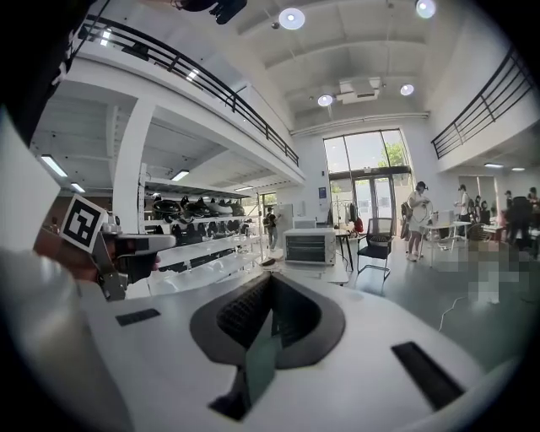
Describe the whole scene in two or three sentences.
A fisheye view shows a large, white, high-ceilinged room with railed upper levels on both sides and tall glass windows and doors at the back. A gripper fills the foreground, with a boxy oven-like appliance and a black chair beyond it. Shelves stand on the left, and several people are standing around tables on the right.
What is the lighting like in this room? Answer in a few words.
Bright, with daylight and ceiling lights.
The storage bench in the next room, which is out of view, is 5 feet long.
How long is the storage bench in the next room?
The storage bench in the next room is 5 feet long.
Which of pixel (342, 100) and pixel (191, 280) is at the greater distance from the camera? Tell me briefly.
The farther one is pixel (342, 100).
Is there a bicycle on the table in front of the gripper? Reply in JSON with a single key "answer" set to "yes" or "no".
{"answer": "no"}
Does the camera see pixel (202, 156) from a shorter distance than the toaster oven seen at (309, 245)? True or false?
false
